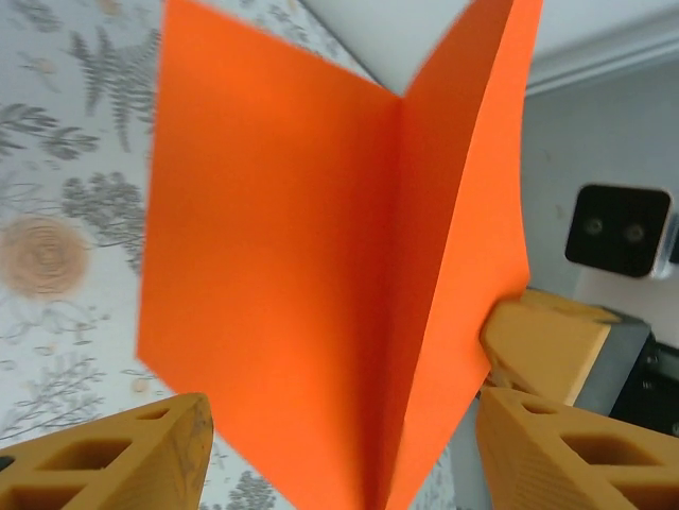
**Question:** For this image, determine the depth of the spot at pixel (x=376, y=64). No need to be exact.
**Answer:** About 68cm

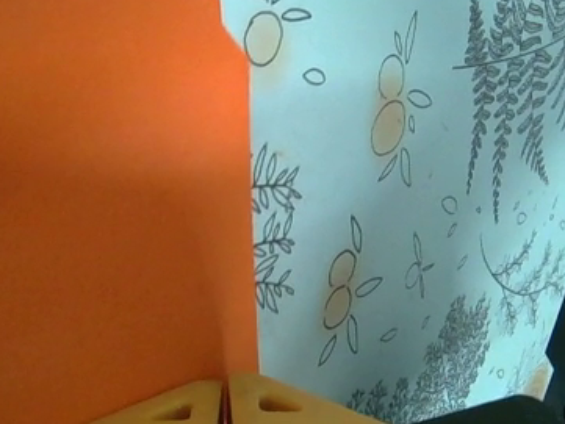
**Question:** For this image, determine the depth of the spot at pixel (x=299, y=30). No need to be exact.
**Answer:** About 10cm

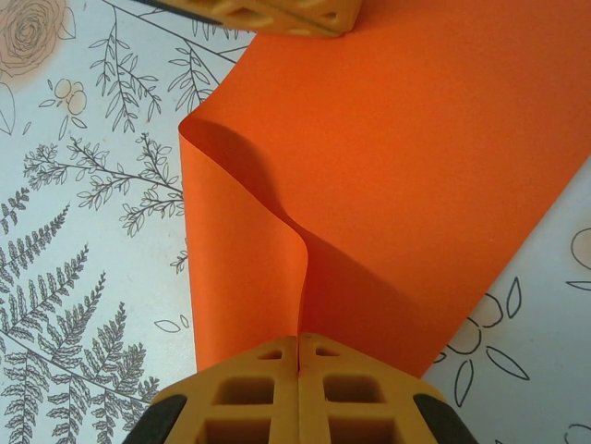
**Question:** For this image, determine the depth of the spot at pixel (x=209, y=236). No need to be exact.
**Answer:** About 11cm

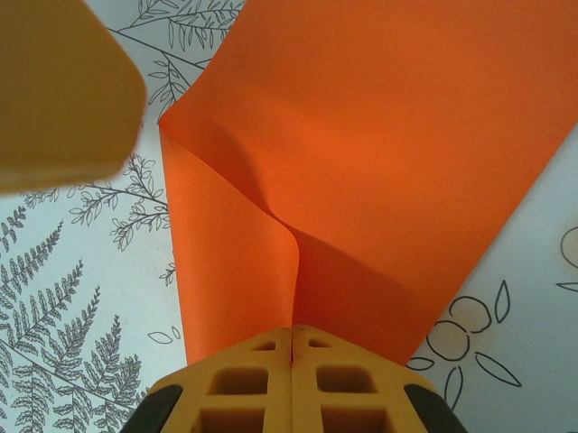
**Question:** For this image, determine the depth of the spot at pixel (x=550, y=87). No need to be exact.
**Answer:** About 8cm

